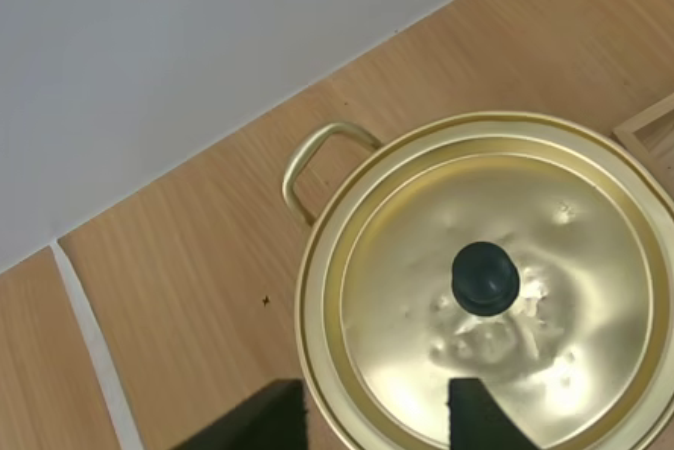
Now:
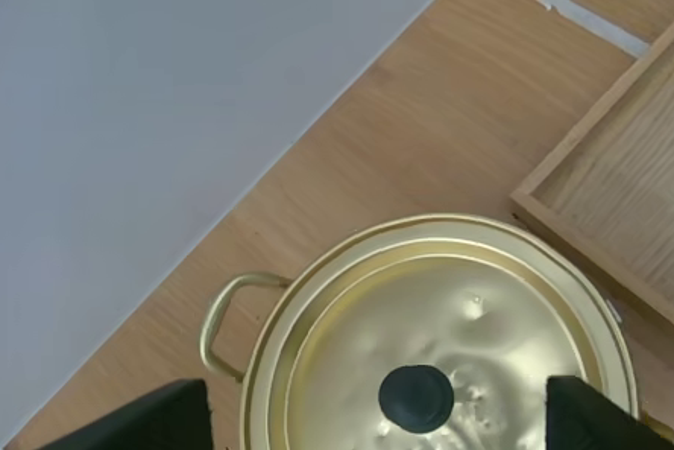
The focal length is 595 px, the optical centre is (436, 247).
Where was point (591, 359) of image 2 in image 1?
[664, 292]
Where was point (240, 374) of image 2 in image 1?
[312, 218]
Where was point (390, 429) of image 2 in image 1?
[449, 303]
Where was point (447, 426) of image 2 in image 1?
[504, 315]
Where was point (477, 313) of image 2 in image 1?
[563, 221]
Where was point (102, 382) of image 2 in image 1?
[161, 205]
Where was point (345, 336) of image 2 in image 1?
[423, 209]
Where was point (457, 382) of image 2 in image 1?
[526, 278]
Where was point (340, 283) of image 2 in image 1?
[432, 158]
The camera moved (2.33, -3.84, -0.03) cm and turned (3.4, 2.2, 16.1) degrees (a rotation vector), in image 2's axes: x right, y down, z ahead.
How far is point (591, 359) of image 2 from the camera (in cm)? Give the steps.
In image 1: (664, 292)
Lens distortion: small
With the camera's turn undone = (664, 292) rotated by (-3.4, -2.2, -16.1) degrees = (647, 265)
Disparity in y = 265 − 359 = -94 px
Pixels from centre = 265 − 247 = 18 px
Depth = (focal length × move down − pixels from centre × move ahead) ÷ disparity = (595 × (-3.84) − 18 × (-0.03)) ÷ (-94) = (-2284.8 − (-0.54)) ÷ (-94) = -2284.26 ÷ (-94) = 24.3 cm
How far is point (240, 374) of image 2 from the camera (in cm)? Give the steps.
In image 1: (312, 218)
Lens distortion: small
With the camera's turn undone = (312, 218) rotated by (-3.4, -2.2, -16.1) degrees = (290, 292)
Disparity in y = 292 − 374 = -82 px
Pixels from centre = 292 − 247 = 45 px
Depth = (focal length × move down − pixels from centre × move ahead) ÷ disparity = (595 × (-3.84) − 45 × (-0.03)) ÷ (-82) = (-2284.8 − (-1.35)) ÷ (-82) = -2283.45 ÷ (-82) = 27.8 cm
